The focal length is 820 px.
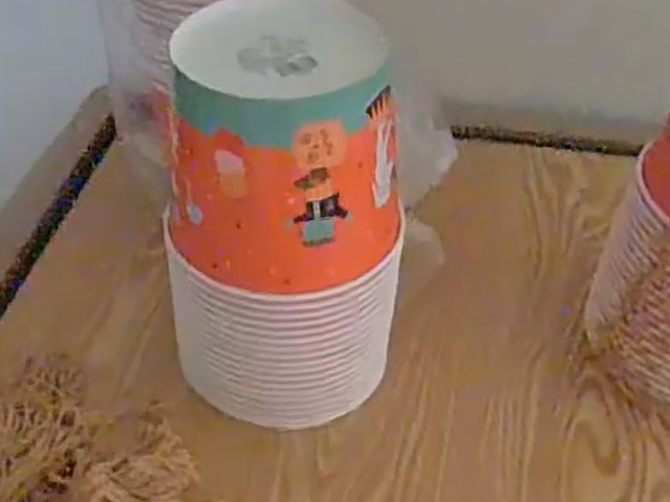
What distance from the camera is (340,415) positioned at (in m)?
0.599

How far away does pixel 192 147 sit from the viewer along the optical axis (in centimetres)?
47.3

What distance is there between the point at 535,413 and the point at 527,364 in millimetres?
49

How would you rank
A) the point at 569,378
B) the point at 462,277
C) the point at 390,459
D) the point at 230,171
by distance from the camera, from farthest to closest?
the point at 462,277, the point at 569,378, the point at 390,459, the point at 230,171

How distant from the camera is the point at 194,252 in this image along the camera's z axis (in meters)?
0.522

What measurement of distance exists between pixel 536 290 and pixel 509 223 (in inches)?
3.66

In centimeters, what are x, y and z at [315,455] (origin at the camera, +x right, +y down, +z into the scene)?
(-1.5, 14.7, 58.3)

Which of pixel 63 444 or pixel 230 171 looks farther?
pixel 63 444

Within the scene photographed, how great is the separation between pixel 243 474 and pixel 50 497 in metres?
0.132

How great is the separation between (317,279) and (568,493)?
0.777 feet

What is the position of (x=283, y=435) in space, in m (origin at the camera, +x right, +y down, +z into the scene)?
(-0.039, 0.136, 0.595)

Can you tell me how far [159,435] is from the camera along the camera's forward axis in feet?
1.875

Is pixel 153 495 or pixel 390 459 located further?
pixel 390 459

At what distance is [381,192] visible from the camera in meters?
0.504

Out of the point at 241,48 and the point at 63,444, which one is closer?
the point at 241,48

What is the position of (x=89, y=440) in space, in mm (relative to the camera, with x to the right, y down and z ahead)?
(-170, 131, 552)

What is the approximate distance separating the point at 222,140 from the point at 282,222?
59 mm

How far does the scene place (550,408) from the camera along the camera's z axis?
0.623 m

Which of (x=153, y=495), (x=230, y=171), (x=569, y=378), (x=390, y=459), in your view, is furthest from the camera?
(x=569, y=378)

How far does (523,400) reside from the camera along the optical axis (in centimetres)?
62.9

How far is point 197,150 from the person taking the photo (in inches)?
18.53

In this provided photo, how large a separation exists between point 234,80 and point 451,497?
1.043ft

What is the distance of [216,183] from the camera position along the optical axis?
0.478 meters
